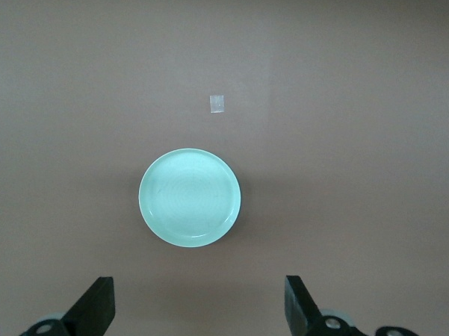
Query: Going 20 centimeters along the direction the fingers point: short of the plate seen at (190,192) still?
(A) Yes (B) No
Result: A
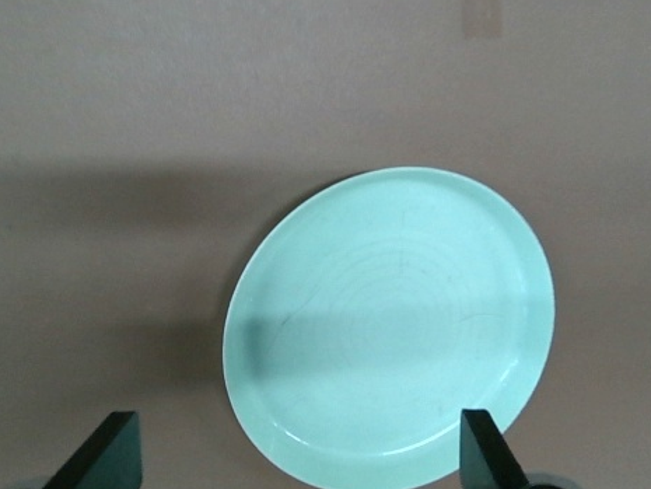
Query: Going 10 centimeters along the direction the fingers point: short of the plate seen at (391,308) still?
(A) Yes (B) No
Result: A
